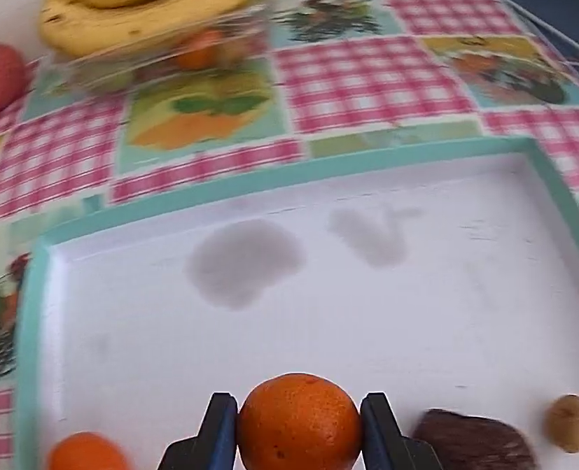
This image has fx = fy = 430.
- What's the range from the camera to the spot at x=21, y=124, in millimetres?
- That's 333 millimetres.
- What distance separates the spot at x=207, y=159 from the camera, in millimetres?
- It's 261 millimetres away.
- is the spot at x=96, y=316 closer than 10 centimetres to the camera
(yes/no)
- no
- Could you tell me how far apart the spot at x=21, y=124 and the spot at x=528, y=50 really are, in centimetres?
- About 46.4 centimetres, straight-line.
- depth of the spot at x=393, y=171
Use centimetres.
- It's 22.8 centimetres away.
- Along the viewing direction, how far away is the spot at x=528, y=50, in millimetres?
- 324 millimetres or so.
